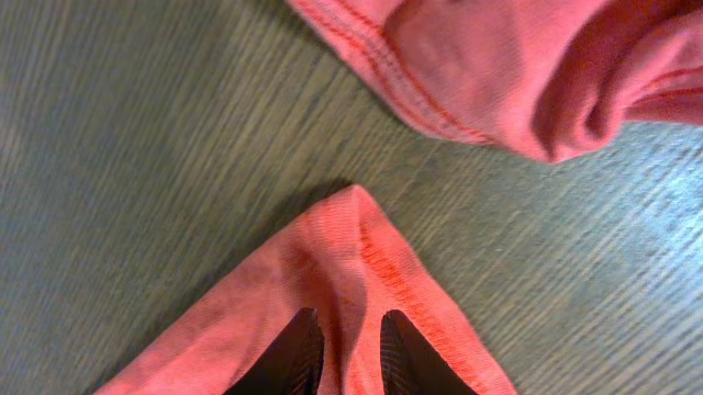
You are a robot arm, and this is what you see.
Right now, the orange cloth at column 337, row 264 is 0.02 m from the gripper tips.
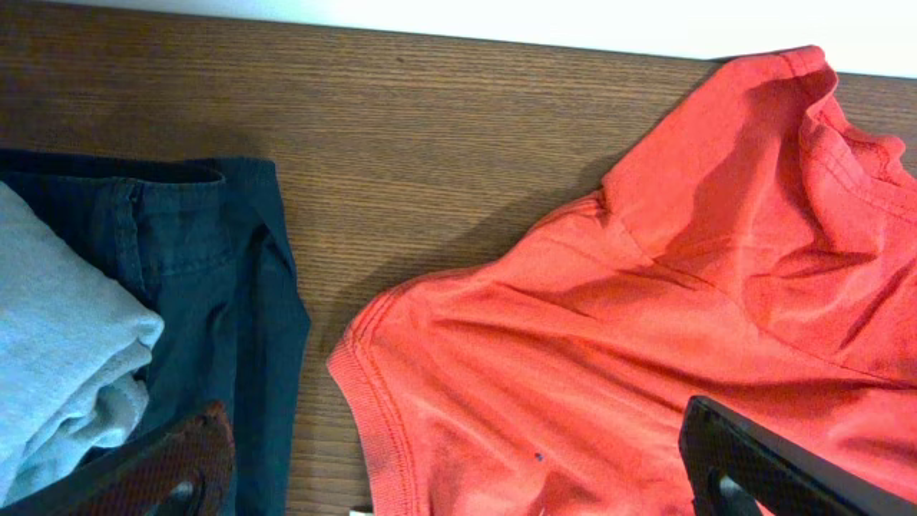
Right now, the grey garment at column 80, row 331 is 0.14 m from the gripper tips.
